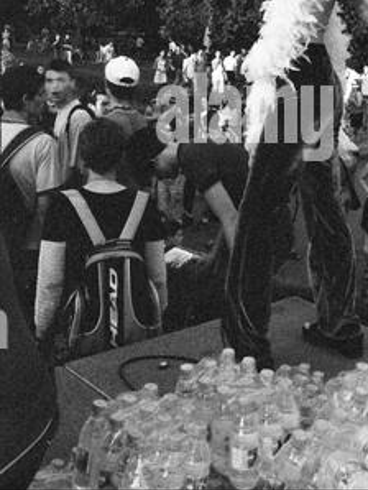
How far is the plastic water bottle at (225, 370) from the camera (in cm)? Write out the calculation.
Edge pixels: (228, 348), (226, 384)
True size ≈ 13.8 cm
Size in pixels = √((228 − 226)² + (384 − 348)²) = 36 px
Focal length ≈ 840 px
Distance from the camera = focal length × true size ÷ size in pixels = 840 × 13.8 ÷ 36 = 322.0 cm
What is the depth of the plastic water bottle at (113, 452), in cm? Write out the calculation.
Edge pixels: (110, 415), (104, 489)
True size ≈ 22.2 cm
Size in pixels = √((110 − 104)² + (489 − 415)²) = 74 px
Distance from the camera = focal length × true size ÷ size in pixels = 840 × 22.2 ÷ 74 = 252.0 cm
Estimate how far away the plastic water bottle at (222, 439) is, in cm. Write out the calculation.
Edge pixels: (222, 395), (218, 472)
True size ≈ 24.6 cm
Size in pixels = √((222 − 218)² + (472 − 395)²) = 77 px
Distance from the camera = focal length × true size ÷ size in pixels = 840 × 24.6 ÷ 77 = 268.4 cm
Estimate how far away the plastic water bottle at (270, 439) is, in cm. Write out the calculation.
Edge pixels: (269, 402), (269, 488)
True size ≈ 26.7 cm
Size in pixels = 488 − 402 = 86 px
Distance from the camera = focal length × true size ÷ size in pixels = 840 × 26.7 ÷ 86 = 260.8 cm
